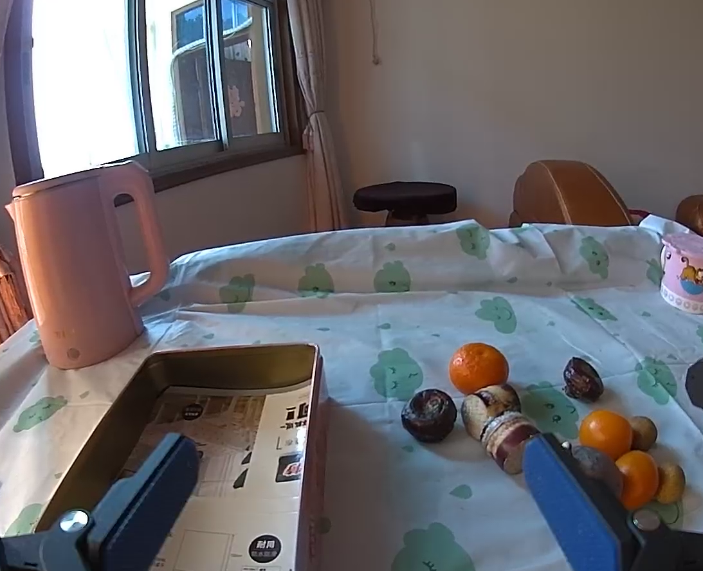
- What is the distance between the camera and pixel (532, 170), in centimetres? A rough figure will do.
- approx. 162 cm
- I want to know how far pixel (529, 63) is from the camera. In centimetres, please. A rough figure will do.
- approx. 203 cm
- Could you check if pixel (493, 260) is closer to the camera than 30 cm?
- no
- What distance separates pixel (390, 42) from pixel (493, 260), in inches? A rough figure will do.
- approx. 94 in
